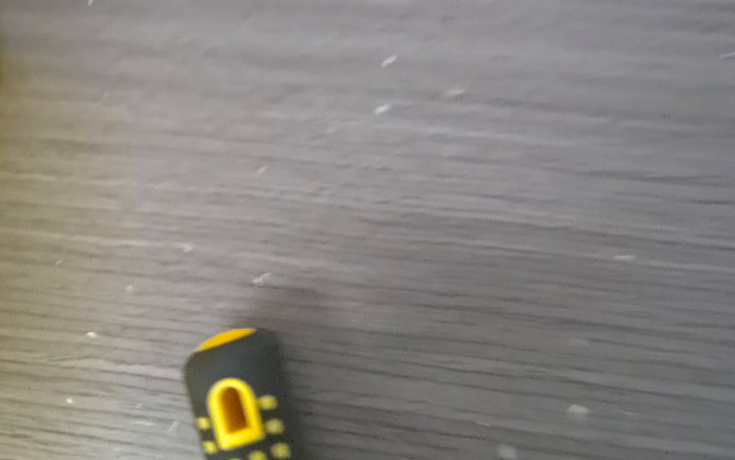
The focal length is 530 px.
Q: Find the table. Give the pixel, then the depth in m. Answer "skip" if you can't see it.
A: 657,173, 0.15 m
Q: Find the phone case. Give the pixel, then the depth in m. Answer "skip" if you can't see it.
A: skip
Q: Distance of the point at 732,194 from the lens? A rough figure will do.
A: 0.15 m
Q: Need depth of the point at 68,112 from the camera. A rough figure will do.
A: 0.17 m
